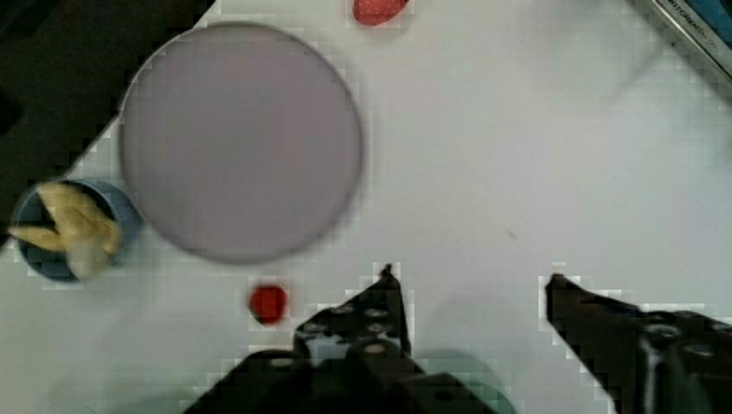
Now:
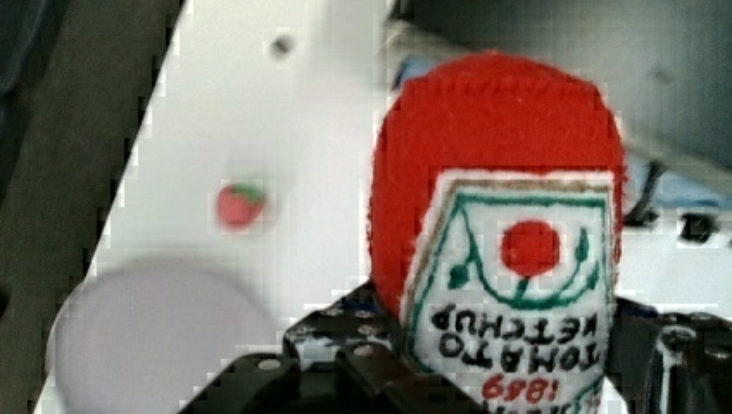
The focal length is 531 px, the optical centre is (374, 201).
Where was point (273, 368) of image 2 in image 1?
on the gripper
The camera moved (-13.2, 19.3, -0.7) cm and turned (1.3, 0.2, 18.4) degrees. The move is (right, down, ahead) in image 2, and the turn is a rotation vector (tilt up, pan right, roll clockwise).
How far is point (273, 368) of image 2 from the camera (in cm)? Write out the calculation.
Same point in image 1: it moves with the camera, so can't triangulate
Estimated depth ≈ 10.1 cm
